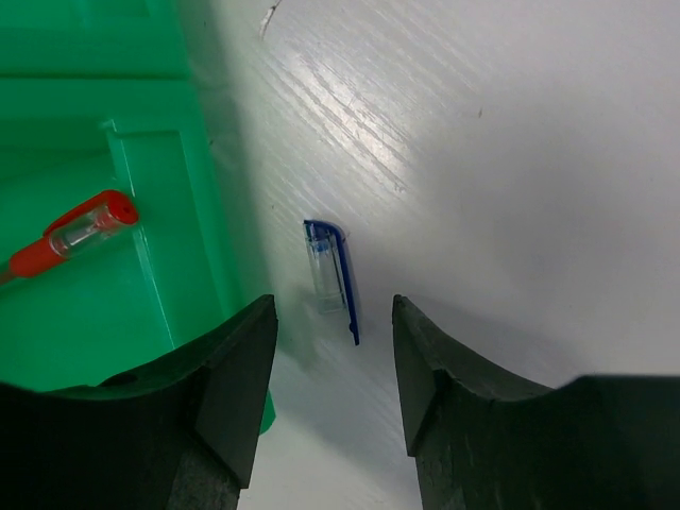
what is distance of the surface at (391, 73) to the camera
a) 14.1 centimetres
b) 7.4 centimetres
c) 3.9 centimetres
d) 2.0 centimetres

a

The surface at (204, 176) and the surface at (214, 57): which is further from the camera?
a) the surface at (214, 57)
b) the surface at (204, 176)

a

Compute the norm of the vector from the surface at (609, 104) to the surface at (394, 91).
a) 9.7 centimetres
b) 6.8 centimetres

b

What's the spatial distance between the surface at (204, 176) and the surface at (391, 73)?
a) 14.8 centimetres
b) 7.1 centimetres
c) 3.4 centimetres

b

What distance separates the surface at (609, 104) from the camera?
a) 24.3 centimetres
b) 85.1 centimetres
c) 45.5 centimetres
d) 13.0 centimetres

d

